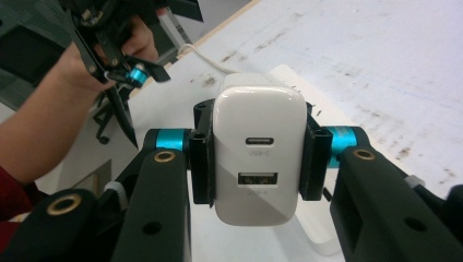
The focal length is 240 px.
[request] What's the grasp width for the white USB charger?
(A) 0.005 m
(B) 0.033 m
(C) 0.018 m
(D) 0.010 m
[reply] B
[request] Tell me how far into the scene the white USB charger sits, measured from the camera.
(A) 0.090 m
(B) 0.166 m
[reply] A
